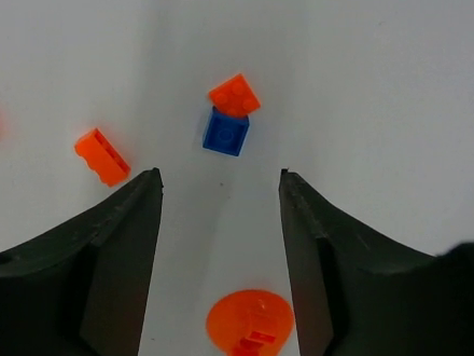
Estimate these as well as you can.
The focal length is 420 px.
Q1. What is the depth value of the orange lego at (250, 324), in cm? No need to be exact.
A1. 21 cm.

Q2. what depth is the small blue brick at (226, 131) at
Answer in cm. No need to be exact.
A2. That's 17 cm.

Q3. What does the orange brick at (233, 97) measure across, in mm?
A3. Maybe 16 mm.

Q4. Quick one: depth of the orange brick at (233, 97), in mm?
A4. Maybe 172 mm.

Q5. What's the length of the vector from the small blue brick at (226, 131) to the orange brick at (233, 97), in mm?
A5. Roughly 14 mm.

